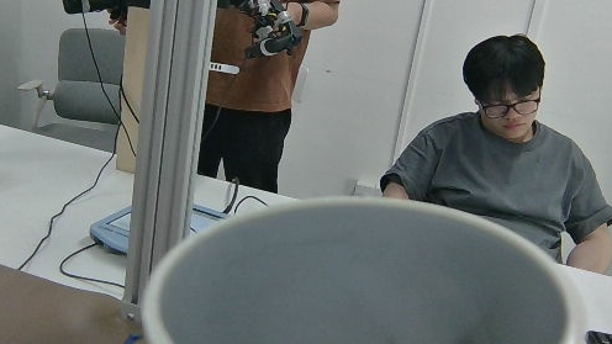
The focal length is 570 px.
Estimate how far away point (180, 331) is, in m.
0.12
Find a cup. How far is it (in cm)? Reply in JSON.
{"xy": [332, 301], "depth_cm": 14.6}
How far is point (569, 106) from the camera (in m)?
2.32
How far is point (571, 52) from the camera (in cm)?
227.6
